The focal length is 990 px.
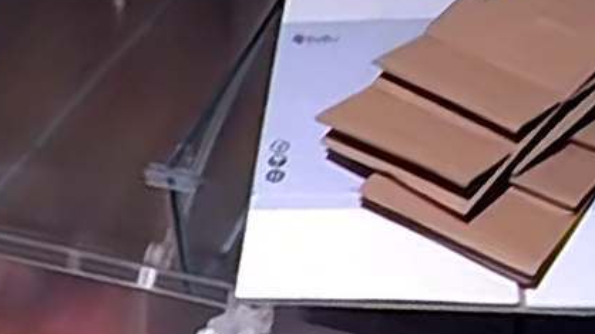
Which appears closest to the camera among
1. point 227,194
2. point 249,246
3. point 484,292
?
point 484,292

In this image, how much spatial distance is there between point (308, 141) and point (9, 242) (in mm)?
344

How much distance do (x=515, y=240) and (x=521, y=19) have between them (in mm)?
217

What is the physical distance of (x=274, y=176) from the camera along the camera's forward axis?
84.8 cm

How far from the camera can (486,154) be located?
748mm

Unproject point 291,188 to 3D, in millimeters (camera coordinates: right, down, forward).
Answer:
(-5, 18, 826)

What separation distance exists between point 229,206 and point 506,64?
321 millimetres

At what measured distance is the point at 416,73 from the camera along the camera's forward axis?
0.832 metres

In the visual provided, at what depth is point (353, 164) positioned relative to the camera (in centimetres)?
81.2

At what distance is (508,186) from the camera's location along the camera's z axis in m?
0.766

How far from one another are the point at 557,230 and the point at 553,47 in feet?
0.564

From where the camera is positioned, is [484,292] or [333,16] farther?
[333,16]

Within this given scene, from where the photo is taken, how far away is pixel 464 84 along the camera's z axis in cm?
83.2

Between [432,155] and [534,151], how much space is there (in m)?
0.079

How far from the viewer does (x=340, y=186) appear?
2.682ft

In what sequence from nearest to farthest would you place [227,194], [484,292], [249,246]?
[484,292], [249,246], [227,194]

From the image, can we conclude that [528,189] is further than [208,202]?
No

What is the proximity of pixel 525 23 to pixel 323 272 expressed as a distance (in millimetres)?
274

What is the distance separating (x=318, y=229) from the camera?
801 millimetres

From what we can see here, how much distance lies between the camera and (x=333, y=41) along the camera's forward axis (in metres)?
0.985

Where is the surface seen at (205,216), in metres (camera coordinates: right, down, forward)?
(-0.093, 0.050, 0.997)

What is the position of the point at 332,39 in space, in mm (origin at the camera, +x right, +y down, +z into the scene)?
(35, -129, 989)

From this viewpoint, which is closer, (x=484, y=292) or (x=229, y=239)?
(x=484, y=292)
